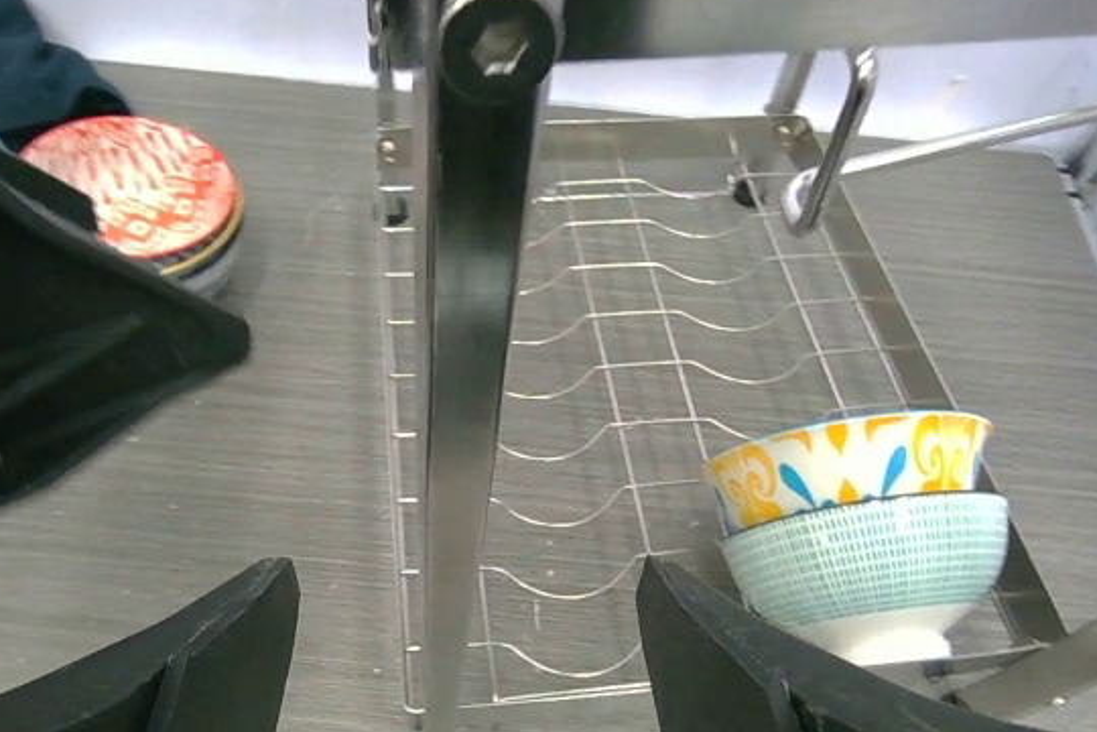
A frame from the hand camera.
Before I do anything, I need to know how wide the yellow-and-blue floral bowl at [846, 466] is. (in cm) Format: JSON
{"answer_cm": 3.3}
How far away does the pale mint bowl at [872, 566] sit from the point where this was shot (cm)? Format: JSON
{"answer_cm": 29.1}
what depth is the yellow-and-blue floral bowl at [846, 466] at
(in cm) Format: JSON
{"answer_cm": 30.4}
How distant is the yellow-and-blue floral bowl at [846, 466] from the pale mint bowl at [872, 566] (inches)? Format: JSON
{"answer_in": 1.5}
